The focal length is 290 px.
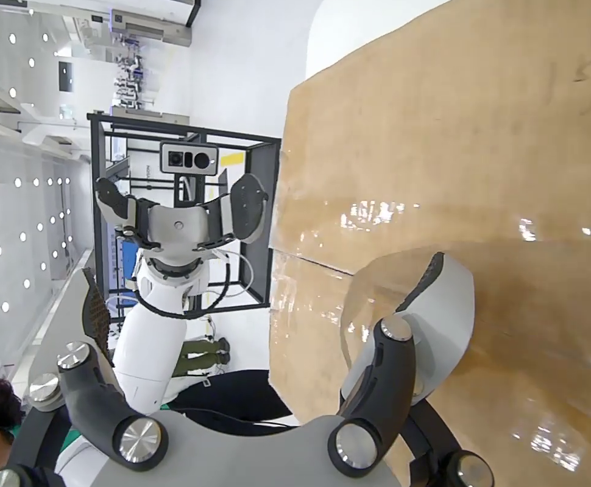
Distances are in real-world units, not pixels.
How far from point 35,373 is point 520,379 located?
5.60 inches

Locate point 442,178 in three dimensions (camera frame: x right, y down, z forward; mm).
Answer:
(55, -24, 115)

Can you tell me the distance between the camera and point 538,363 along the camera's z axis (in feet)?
0.296

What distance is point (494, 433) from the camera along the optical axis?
0.100m

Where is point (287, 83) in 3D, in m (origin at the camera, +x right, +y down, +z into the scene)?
(-0.067, -1.029, 1.868)

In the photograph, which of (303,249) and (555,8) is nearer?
(555,8)

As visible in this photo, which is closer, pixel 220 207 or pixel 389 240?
pixel 389 240

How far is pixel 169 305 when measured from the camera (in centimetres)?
34.5

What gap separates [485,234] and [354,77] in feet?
0.339

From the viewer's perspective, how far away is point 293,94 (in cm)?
20.5

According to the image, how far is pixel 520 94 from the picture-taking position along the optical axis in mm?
91

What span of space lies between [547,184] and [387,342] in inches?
2.57

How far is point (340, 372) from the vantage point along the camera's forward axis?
0.172 meters

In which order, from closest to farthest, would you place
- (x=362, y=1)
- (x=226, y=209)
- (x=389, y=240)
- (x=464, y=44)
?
(x=464, y=44) < (x=389, y=240) < (x=226, y=209) < (x=362, y=1)

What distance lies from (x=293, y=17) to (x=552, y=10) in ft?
7.108

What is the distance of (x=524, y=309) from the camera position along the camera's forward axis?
0.093 metres

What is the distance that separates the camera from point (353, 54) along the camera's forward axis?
0.154 meters

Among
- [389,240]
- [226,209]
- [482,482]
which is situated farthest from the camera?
[226,209]

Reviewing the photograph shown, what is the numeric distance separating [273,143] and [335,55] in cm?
100.2

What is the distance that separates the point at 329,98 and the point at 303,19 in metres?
1.965

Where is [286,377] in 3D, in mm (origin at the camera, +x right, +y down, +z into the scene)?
(-9, 104, 226)

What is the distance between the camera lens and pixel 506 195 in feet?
0.318
